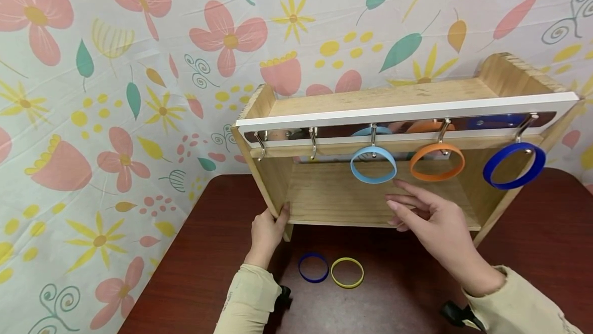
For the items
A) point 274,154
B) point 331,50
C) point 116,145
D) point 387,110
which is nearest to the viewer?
point 387,110

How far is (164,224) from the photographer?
0.625 metres

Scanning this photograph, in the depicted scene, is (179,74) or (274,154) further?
(179,74)

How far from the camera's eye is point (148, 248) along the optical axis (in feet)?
1.848

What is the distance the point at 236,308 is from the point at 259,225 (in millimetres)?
165

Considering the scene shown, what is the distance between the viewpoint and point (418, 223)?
0.321 meters

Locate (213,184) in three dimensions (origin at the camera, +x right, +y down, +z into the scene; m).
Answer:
(-0.314, 0.072, 0.890)

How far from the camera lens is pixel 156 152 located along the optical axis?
614 mm

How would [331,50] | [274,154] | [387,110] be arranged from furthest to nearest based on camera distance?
[331,50] > [274,154] > [387,110]

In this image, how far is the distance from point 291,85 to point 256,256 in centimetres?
39.2

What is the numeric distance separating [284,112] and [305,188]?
0.219 meters

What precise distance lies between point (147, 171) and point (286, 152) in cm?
41.7

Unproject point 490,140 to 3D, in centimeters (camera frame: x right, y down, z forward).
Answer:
(23.5, -3.6, 30.0)

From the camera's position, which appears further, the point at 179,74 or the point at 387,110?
the point at 179,74

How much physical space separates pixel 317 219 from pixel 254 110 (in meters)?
0.275

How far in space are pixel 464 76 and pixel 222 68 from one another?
46.8 centimetres

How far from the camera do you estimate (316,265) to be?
20.92 inches

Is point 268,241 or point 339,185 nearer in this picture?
point 268,241

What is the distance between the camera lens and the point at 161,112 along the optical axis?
2.016 ft

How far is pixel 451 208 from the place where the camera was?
0.309 m

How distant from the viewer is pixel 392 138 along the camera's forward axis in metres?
0.328

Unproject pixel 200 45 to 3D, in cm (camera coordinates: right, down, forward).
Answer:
(-19.0, -26.7, 46.5)

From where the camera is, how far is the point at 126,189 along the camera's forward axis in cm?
51.2
